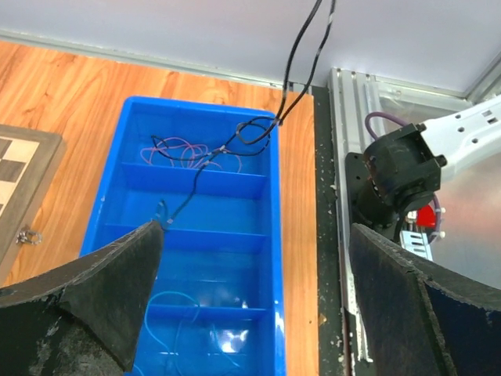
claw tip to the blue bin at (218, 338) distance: 273 millimeters.
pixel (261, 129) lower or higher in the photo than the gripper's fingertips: Higher.
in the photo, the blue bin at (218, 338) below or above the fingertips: Below.
